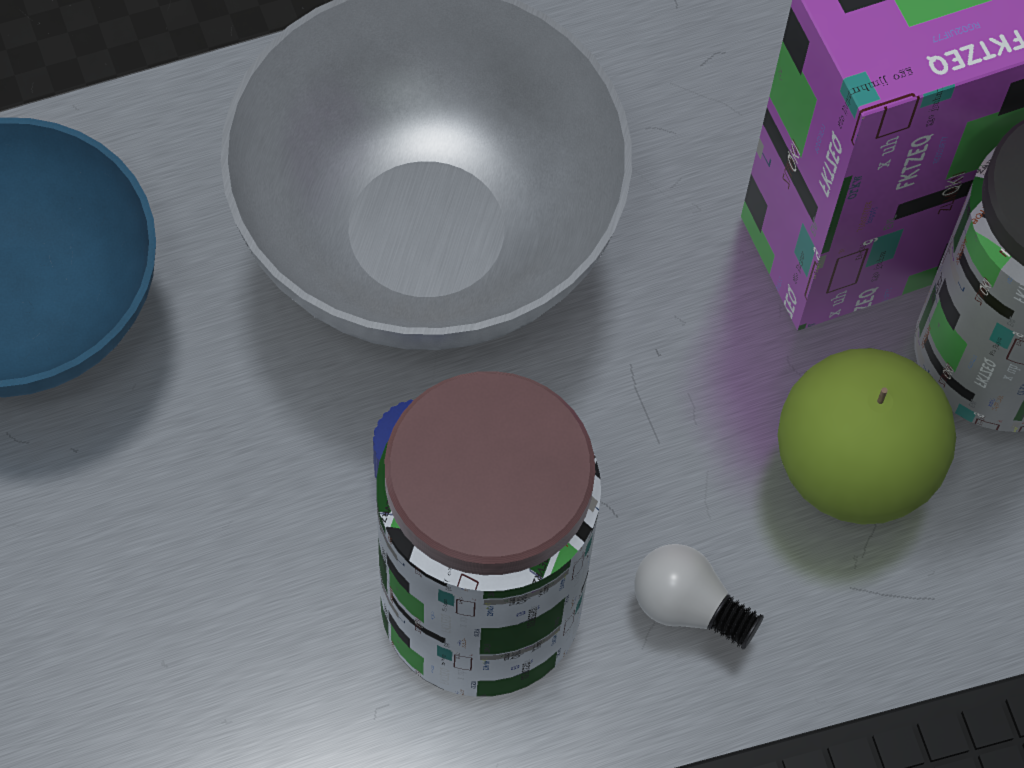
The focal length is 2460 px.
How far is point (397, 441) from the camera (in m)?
0.885
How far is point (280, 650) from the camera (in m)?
1.001
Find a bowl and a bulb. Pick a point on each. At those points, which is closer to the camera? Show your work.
Bowl: at (426, 167), depth ~ 109.8 cm
Bulb: at (691, 594), depth ~ 98.6 cm
Compare the depths: 98.6 < 109.8
Closer: bulb
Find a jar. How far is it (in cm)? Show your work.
Pixel: (485, 532)
Opposite edges: (378, 534), (594, 534)
Apparent size = 594 - 378 = 216 px
True size ~ 7.9 cm
Depth = focal length * true size / apparent size = 2460 * 7.9 / 216 = 90.0 cm
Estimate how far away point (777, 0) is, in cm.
114.9
